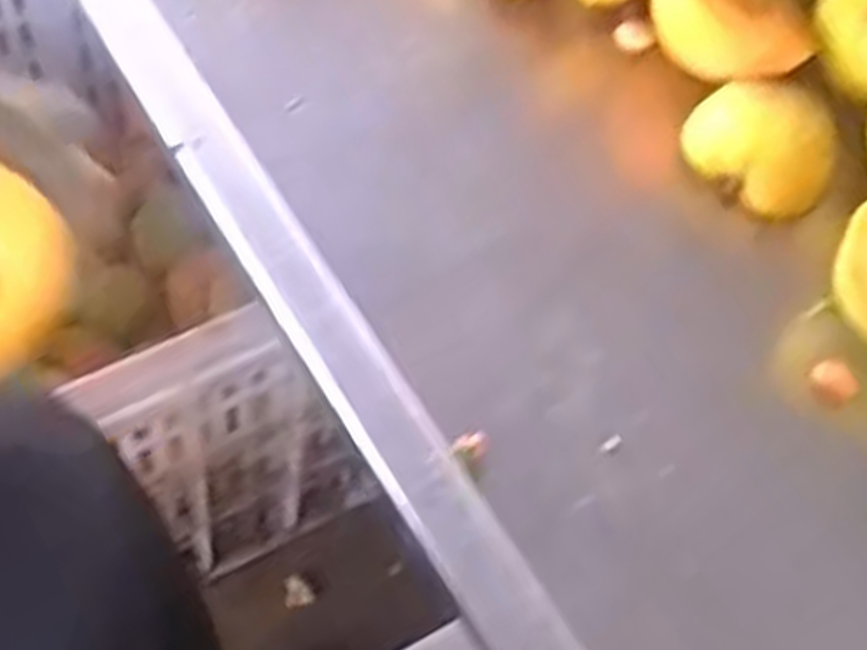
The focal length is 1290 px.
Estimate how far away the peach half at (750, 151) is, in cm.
49.5
